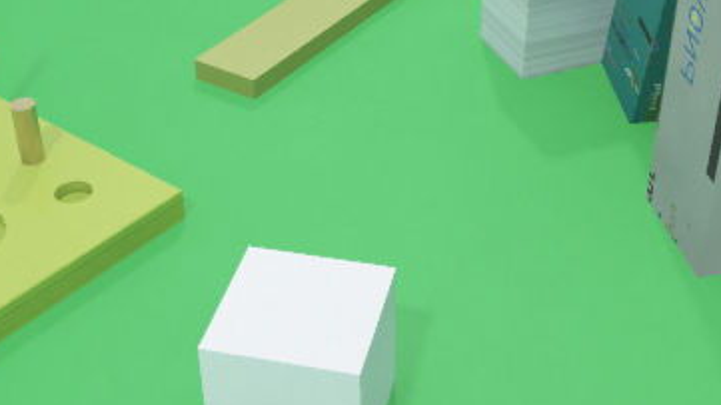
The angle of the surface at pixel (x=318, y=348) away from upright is 90°.
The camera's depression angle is 37°.
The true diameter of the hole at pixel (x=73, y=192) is 1.2 cm.
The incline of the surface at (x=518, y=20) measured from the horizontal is 89°.
